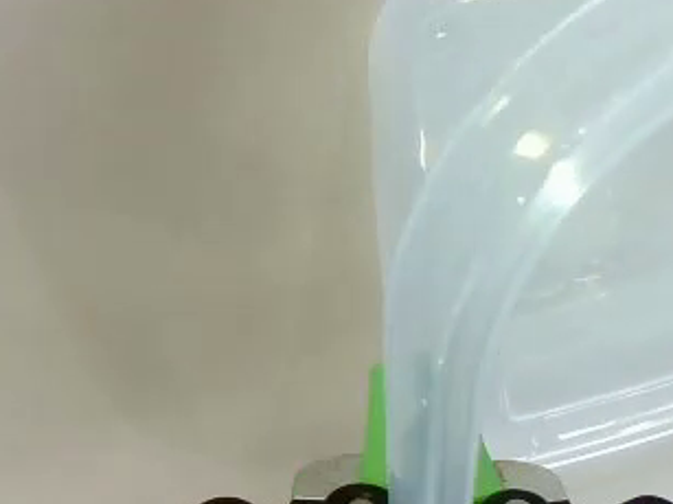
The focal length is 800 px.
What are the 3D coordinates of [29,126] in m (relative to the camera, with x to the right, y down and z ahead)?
(-0.064, -0.026, 0.156)

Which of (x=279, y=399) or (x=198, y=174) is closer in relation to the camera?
(x=198, y=174)

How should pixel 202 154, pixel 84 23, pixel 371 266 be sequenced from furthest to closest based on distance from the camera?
pixel 371 266 → pixel 202 154 → pixel 84 23

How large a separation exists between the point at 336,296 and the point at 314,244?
1.6 centimetres

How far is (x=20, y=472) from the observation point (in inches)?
8.11

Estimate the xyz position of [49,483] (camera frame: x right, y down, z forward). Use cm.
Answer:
(-8.2, 6.6, 21.0)

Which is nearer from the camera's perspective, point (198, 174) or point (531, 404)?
point (198, 174)

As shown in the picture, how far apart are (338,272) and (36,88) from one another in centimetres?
8.2

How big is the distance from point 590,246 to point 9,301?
14.6 cm

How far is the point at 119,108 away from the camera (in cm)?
15.8

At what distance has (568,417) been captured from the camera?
23.3 cm

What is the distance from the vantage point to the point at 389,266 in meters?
0.19

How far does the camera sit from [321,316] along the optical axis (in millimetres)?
197

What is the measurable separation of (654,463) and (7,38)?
0.24m

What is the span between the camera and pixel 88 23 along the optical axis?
0.483 ft

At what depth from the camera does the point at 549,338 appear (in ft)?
0.70

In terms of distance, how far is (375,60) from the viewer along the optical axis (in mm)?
164

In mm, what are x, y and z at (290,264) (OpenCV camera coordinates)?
(-11, 3, 187)

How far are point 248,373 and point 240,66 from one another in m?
0.08

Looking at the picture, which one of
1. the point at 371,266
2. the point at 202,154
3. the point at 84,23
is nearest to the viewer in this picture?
the point at 84,23

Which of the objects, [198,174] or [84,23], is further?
[198,174]

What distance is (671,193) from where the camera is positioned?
7.69 inches

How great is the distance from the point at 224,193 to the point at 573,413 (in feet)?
0.42
